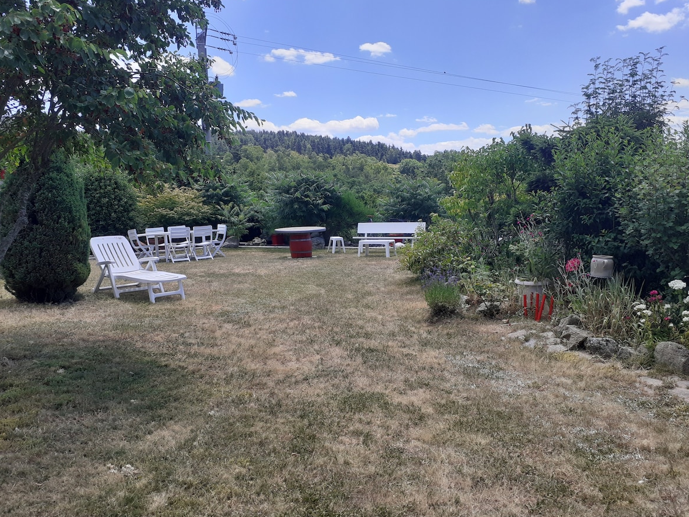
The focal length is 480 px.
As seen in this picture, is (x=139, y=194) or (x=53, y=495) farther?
(x=139, y=194)

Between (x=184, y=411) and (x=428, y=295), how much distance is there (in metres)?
3.19

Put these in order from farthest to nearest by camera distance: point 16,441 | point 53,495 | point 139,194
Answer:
point 139,194, point 16,441, point 53,495

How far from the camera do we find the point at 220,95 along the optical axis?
3797mm

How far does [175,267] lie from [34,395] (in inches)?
282

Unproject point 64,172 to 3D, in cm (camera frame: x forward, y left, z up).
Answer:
(595, 346, 107)

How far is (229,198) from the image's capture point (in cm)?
1550

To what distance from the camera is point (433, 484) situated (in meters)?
2.30

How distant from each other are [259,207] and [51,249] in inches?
391

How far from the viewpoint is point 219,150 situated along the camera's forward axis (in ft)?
125

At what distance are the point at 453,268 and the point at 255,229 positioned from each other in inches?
405

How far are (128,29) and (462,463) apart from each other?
3656 mm

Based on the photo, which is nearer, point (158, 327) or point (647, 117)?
point (158, 327)

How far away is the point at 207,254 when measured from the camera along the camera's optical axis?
39.6 feet

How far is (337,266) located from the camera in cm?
1022

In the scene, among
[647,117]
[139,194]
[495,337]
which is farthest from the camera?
[139,194]

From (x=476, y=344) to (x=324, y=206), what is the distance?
33.3 ft

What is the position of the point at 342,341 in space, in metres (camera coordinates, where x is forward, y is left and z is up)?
(4.76, 0.02, -0.82)

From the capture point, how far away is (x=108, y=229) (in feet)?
40.1

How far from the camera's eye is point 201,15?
3941 mm

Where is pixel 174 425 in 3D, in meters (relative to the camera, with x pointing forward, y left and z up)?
(2.88, 1.01, -1.00)

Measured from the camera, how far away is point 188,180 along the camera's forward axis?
360 cm
